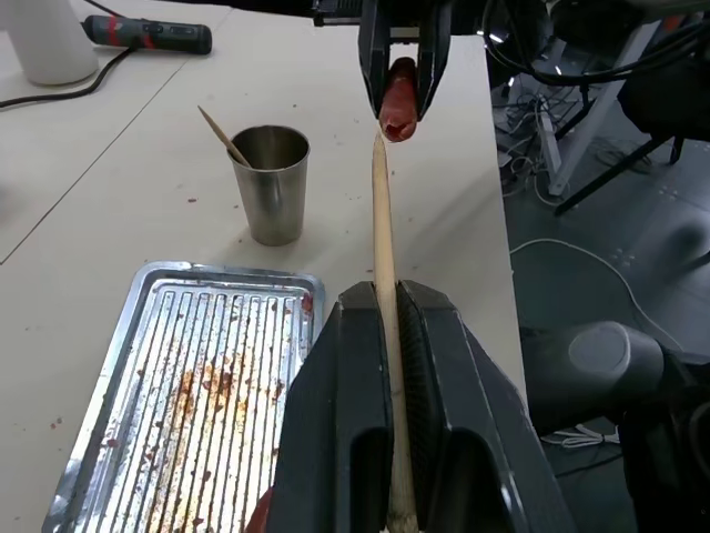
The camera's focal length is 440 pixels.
What is the range offset of the spot at pixel column 682, row 472 behind the skewer at column 385, row 255, in m? Digits only.
0.227
What is the range offset of the cup at column 272, row 183 behind the sausage at column 399, row 106, in m? Digits only.
0.140
What is the range offset of the spot at pixel column 215, row 333 behind the spot at pixel column 440, row 500, in m? Digits only.
0.232
What is the range offset of the spot at pixel column 134, row 449 behind the spot at pixel column 421, row 112, in m? Digits only.
0.059
distance from camera to the spot at pixel column 36, row 508, in m? Digits only.
0.223
